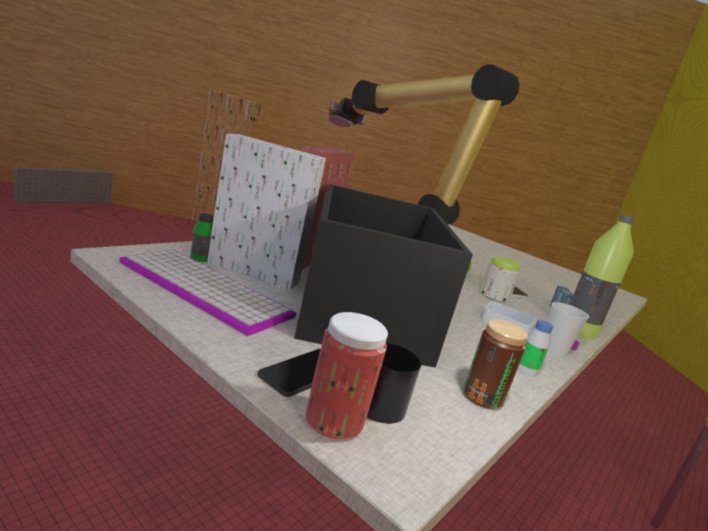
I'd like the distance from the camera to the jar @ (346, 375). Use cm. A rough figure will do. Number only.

58

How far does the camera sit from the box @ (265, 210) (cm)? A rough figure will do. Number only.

101

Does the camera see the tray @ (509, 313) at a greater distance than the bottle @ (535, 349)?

yes

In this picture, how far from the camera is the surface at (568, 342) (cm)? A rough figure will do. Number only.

103

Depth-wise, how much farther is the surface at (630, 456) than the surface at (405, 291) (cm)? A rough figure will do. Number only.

130

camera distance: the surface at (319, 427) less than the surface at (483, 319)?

yes

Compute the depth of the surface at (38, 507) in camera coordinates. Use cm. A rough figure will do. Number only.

123

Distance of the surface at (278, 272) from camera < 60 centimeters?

no

